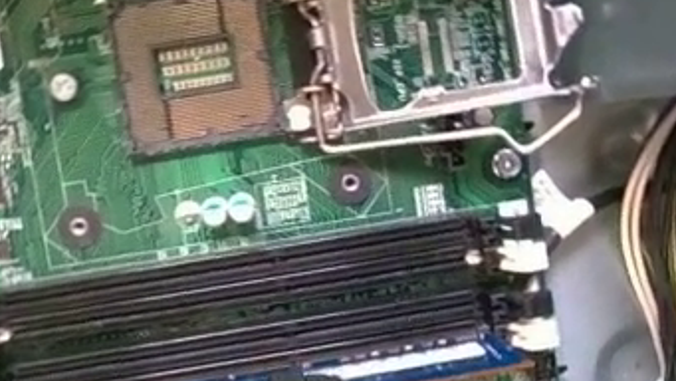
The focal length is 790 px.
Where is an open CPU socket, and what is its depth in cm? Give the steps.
Location: (191, 68)
Opposite edges: (120, 80), (267, 56)
Size in pixels = sqrt((267 - 120)**2 + (80 - 56)**2) = 149 px
True size ~ 4.0 cm
Depth = focal length * true size / size in pixels = 790 * 4.0 / 149 = 21.2 cm
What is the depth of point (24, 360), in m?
0.21
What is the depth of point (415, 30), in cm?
21.4
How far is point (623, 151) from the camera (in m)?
0.23
